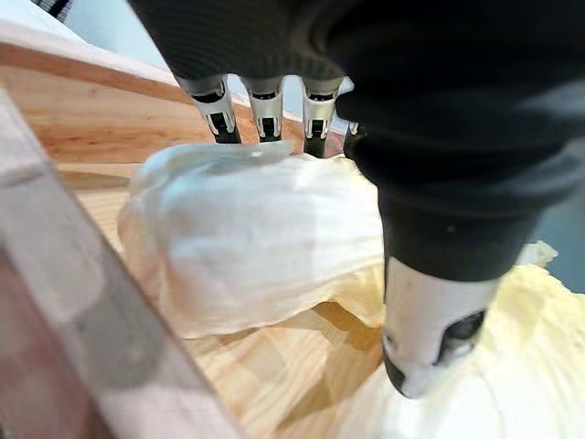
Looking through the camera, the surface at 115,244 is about 4.5 inches away.
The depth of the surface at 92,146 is 5.0 inches.
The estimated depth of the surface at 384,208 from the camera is 2.5 inches.
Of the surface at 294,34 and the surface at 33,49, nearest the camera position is the surface at 294,34.
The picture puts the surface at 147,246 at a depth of 3.3 inches.
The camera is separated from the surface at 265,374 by 4.0 inches.
